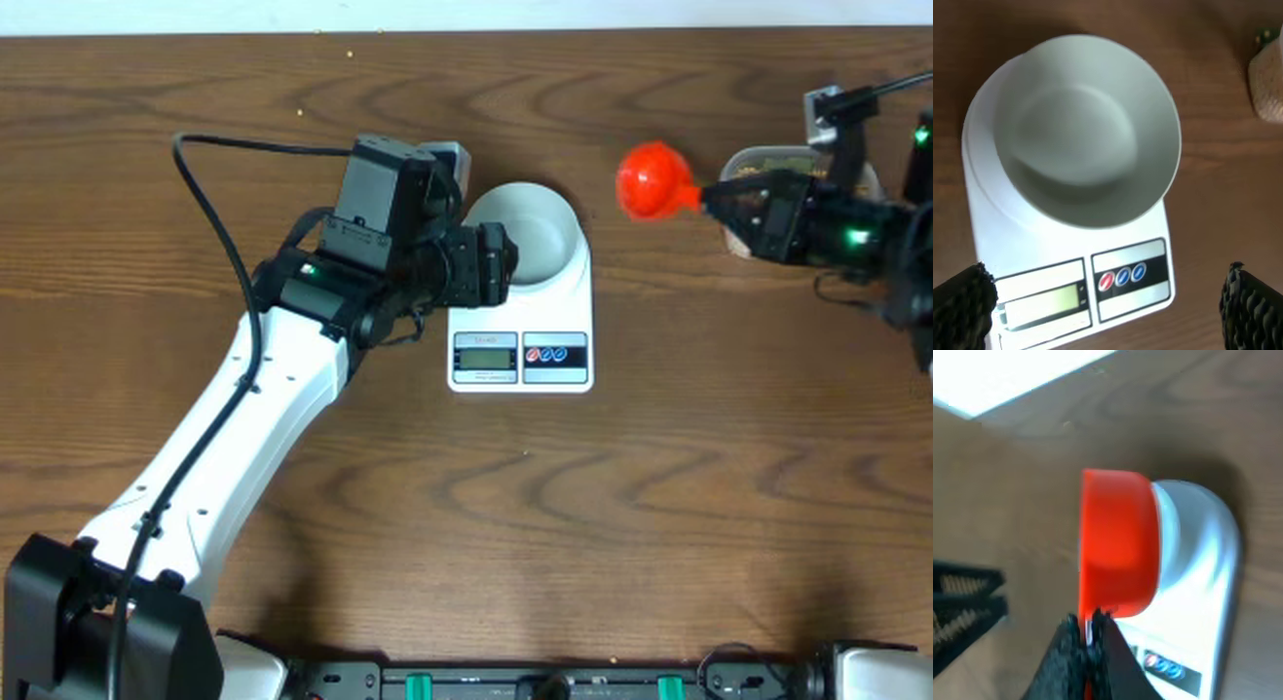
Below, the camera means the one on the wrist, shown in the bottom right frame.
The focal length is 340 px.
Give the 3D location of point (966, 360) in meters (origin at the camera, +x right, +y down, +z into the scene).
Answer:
(-0.292, -0.339, 0.666)

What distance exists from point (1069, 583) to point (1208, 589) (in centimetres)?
22.6

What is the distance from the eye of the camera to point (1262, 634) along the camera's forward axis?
11.67 inches

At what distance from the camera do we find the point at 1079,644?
0.269 feet

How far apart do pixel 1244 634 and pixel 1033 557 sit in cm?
35.6

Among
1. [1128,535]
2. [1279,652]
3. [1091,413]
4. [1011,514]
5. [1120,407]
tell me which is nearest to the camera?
[1128,535]

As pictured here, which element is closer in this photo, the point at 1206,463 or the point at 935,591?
the point at 935,591

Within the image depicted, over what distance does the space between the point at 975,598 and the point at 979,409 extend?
2.634 ft

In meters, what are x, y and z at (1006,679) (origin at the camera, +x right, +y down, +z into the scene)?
(-0.164, 0.249, 0.527)

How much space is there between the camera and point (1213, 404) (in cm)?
38.9

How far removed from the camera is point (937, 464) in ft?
3.002

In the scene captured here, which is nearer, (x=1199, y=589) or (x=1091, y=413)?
(x=1199, y=589)

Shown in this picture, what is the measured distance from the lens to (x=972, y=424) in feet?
3.087

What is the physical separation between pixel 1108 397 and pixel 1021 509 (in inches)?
10.03

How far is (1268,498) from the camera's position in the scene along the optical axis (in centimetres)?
32.2

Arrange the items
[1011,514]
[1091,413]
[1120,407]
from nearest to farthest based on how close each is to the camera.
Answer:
[1120,407] → [1091,413] → [1011,514]

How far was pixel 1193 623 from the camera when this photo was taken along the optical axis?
0.315 m

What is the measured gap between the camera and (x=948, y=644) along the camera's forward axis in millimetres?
226

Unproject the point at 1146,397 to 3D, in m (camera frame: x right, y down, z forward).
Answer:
(0.052, -0.174, 0.466)

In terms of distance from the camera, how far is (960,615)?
0.230 metres

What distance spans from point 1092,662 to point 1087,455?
1.561 ft

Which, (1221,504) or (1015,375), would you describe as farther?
(1015,375)

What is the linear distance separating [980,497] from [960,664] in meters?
0.365
